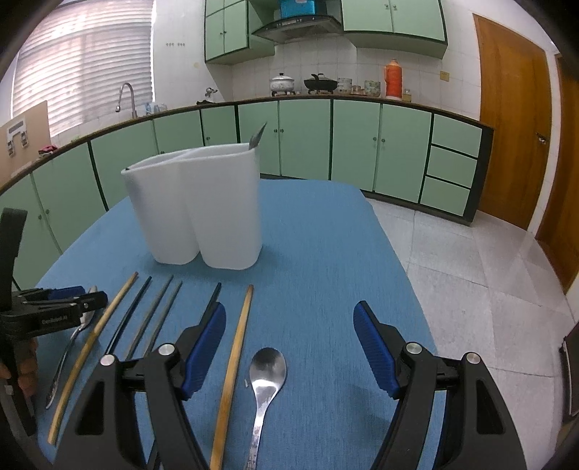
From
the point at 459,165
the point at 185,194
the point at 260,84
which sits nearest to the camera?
the point at 185,194

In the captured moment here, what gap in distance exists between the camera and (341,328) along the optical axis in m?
0.17

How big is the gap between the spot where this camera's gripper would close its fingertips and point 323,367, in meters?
0.06

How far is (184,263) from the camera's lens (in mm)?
243

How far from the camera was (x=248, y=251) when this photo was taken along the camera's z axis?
22.6 centimetres

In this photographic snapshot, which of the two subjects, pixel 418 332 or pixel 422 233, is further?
pixel 422 233

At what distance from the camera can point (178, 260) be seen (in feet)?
0.79

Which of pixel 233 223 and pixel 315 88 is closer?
pixel 233 223

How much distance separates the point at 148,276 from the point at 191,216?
0.323ft

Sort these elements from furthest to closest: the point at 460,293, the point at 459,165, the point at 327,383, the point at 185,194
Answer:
the point at 459,165, the point at 460,293, the point at 185,194, the point at 327,383

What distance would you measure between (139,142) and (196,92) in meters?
1.19

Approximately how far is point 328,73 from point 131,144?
1830mm

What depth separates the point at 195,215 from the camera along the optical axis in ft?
0.66

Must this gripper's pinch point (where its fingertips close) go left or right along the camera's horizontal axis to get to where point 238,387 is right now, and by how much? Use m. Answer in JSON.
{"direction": "left", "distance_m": 0.037}

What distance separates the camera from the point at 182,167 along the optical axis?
0.560ft

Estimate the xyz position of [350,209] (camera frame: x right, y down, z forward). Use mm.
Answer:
(99, -60, 349)

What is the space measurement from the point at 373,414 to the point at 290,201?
0.33 metres

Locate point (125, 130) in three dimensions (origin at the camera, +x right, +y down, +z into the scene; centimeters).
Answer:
(-105.2, -74.3, 98.8)

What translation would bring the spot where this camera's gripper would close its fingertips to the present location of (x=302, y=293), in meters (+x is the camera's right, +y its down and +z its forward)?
(0.012, 0.008, 0.077)

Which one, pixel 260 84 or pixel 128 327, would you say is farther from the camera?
pixel 260 84

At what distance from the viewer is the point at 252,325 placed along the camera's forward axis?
177 millimetres

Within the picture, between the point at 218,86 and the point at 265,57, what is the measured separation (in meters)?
0.65

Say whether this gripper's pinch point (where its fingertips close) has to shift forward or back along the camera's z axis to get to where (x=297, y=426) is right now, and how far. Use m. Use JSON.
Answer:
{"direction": "back", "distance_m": 0.021}

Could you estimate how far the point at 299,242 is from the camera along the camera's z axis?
276 millimetres

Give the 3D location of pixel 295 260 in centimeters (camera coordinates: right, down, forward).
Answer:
(0.7, 1.6, 24.7)

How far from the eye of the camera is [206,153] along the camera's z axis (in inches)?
8.41

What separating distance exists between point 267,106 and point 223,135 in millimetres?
475
